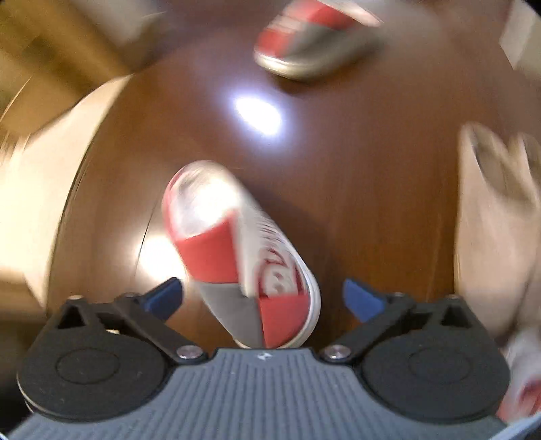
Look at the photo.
Is distance camera to the spot at (176, 78) smaller than 40 cm? No
Along the optical axis, what's the offset from the spot at (395, 210) to the spot at (119, 100)? [cm] 26.8 cm
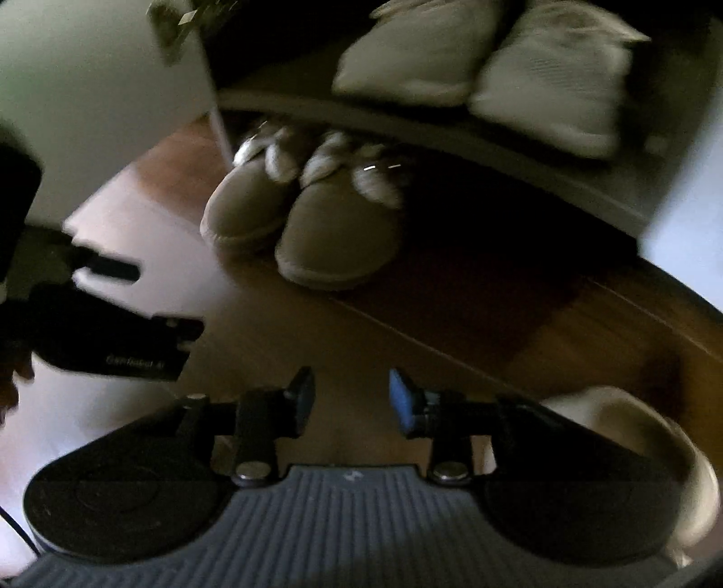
Is distance camera to the spot at (312, 167) smaller than 60 cm? Yes
Along the optical axis, what's the offset from the spot at (435, 24) to the spot at (366, 171)? [cm] 8.8 cm
